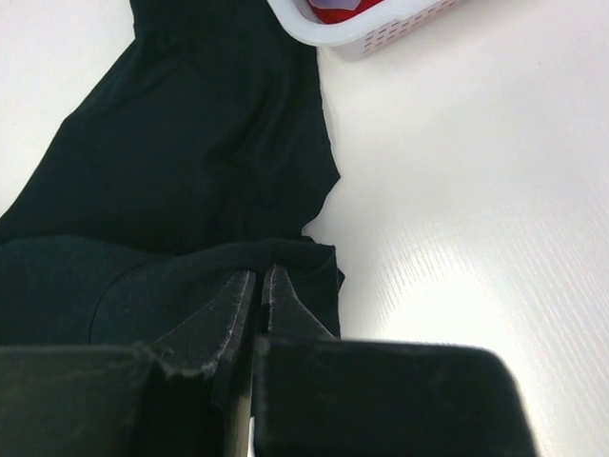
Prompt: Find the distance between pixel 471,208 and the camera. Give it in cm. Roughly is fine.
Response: The range from the camera to pixel 471,208 is 33 centimeters.

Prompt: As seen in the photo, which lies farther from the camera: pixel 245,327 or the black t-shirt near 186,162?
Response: Comparing how far pixel 245,327 and the black t-shirt near 186,162 are from the camera, the farther is the black t-shirt near 186,162.

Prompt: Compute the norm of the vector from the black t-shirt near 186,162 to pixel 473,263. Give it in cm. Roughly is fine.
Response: The estimated distance from pixel 473,263 to the black t-shirt near 186,162 is 26 centimeters.

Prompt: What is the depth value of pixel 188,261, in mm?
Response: Pixel 188,261 has a depth from the camera of 317 millimeters.

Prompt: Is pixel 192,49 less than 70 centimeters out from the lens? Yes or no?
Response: Yes

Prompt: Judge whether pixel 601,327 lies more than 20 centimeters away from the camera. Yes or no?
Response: Yes

